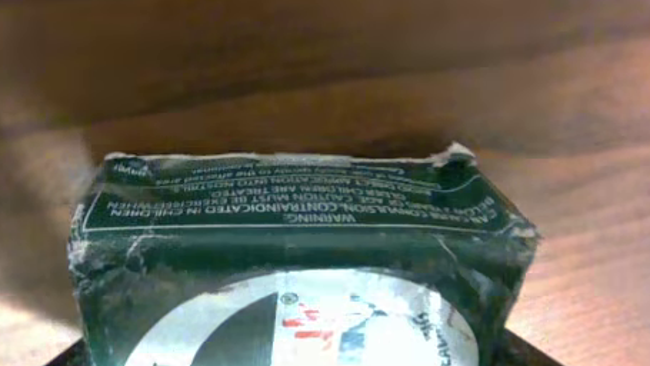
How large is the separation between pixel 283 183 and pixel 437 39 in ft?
0.107

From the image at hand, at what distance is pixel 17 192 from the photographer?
0.071 m

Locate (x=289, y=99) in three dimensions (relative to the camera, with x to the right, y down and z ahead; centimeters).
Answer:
(-0.6, -1.3, 7.4)

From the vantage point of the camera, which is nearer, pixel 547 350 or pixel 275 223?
pixel 275 223

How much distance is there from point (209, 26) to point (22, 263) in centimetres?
5.5

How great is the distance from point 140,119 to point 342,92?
3.2 centimetres

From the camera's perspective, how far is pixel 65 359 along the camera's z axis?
0.231 feet

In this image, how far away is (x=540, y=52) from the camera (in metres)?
0.079

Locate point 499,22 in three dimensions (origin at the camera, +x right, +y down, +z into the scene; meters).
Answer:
(0.026, -0.025, 0.075)

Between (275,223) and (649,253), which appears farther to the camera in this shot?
(649,253)

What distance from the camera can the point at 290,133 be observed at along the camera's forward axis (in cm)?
7.7

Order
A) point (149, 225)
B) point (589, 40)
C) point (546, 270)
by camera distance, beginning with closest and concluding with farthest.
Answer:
1. point (149, 225)
2. point (589, 40)
3. point (546, 270)

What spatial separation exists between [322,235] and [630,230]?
7.9 centimetres

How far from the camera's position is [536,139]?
0.289 ft

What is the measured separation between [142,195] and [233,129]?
1.8 cm

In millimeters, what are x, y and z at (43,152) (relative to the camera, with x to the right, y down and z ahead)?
(-45, -5, 69)

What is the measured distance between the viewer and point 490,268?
6.6cm

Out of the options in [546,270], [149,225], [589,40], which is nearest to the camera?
[149,225]

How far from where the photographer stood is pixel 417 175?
0.078 meters

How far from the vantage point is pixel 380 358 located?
2.76 inches

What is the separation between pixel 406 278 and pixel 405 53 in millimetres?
34

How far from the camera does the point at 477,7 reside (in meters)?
0.073

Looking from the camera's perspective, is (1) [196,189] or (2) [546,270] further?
(2) [546,270]
